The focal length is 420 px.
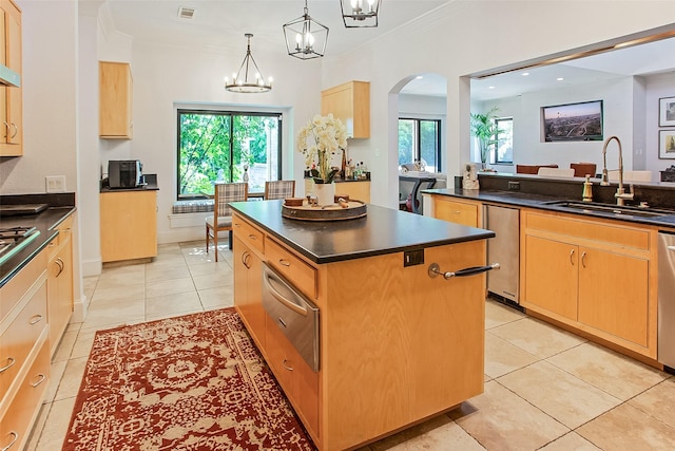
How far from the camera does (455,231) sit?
2059 mm

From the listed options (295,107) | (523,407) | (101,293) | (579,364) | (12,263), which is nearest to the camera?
(12,263)

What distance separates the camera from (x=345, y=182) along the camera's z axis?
20.4ft

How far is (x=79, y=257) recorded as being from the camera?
3303mm

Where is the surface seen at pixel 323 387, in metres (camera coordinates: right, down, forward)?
(-0.06, 0.65, 1.68)

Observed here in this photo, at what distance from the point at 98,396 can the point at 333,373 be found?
4.75 ft

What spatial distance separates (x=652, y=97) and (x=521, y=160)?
121 inches

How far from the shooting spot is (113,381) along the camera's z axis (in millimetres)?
2432

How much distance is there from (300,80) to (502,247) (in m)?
4.94

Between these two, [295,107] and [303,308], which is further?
[295,107]

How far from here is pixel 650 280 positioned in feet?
8.05

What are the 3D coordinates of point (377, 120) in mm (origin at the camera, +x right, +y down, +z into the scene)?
(584, -1541, 6207)

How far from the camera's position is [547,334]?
304cm

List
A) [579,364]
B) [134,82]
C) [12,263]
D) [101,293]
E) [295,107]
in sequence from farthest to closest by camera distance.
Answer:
1. [295,107]
2. [134,82]
3. [101,293]
4. [579,364]
5. [12,263]

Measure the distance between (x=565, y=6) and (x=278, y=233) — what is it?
10.3ft

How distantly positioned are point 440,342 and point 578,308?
5.01 ft

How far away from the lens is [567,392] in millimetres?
2289

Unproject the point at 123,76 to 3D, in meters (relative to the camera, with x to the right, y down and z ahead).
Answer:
(-2.54, -1.77, 5.01)

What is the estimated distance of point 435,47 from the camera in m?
4.90

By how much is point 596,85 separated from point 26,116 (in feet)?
31.4

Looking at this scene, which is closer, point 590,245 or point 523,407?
point 523,407

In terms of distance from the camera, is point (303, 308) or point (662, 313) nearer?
point (303, 308)

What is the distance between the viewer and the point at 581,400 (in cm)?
221
